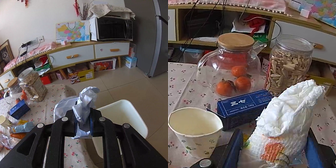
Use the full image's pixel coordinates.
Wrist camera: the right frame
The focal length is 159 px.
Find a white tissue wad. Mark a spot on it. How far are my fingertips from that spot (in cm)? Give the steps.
Where the fingertips would meet: pixel (272, 135), depth ~ 13.1 cm
White tissue wad: pixel (287, 127), depth ~ 10.1 cm
Forward = object depth - fingertip depth = 10.1 - 13.1 = -3.0 cm
Right of the fingertips ~ 0.9 cm
Down from the fingertips ~ -1.3 cm
Total distance = sqrt(forward**2 + right**2 + down**2) = sqrt((-3.0)**2 + 0.9**2 + (-1.3)**2) = 3.4 cm
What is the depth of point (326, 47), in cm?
87.0
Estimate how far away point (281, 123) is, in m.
0.105
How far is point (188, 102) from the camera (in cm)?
32.7
